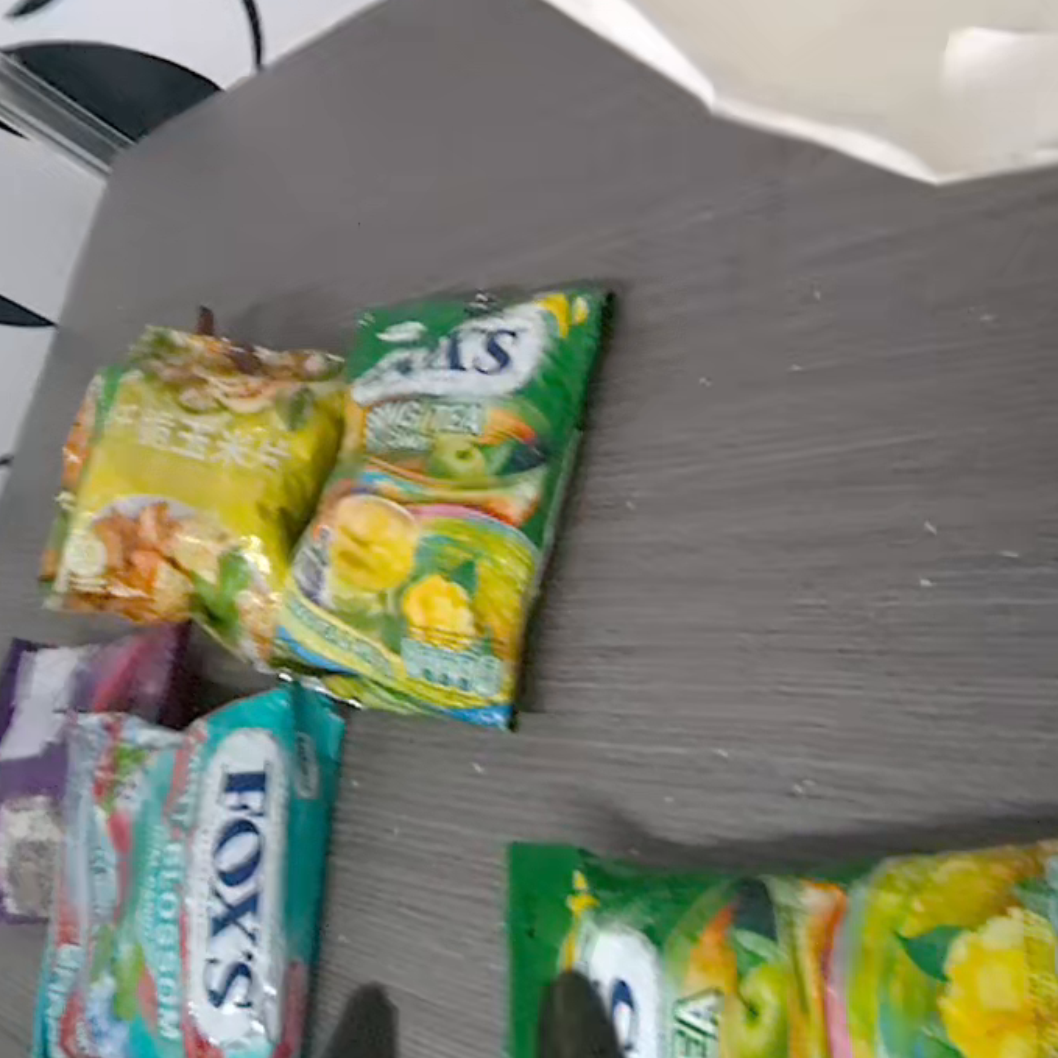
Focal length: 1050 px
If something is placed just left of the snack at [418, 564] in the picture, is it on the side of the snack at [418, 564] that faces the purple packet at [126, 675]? yes
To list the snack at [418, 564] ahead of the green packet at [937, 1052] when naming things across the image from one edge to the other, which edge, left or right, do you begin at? left
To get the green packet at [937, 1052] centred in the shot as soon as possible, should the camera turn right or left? right
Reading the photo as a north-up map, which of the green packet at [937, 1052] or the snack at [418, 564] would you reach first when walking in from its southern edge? the green packet
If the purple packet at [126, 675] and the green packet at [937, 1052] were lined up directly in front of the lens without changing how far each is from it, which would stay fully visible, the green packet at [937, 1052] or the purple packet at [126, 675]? the green packet
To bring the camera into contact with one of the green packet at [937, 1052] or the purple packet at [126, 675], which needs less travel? the green packet
